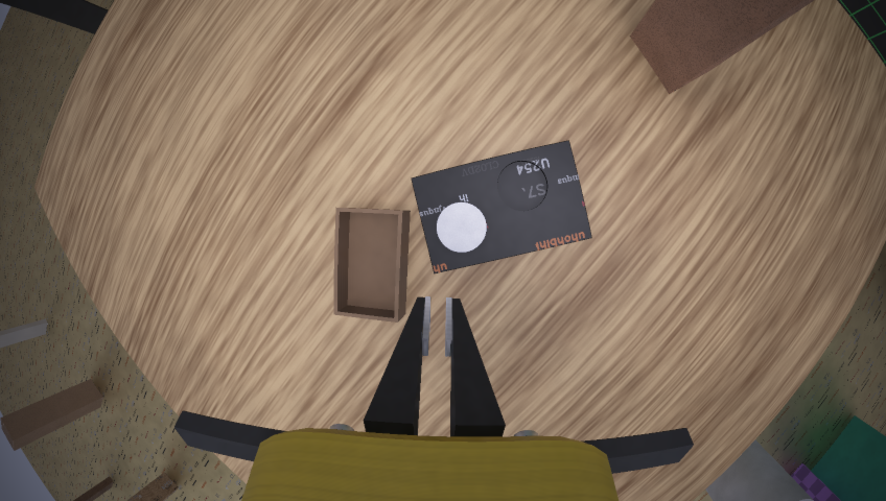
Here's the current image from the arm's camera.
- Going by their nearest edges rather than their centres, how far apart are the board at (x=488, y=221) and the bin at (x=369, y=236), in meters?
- roughly 0.007 m
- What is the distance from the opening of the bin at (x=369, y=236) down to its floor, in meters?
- roughly 0.018 m
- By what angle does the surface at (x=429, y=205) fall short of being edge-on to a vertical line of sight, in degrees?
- roughly 90 deg
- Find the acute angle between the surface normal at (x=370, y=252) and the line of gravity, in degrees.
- roughly 0 deg
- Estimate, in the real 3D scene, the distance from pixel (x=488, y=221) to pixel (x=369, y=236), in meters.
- roughly 0.080 m
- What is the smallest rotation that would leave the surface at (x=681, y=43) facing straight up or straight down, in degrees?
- roughly 90 deg
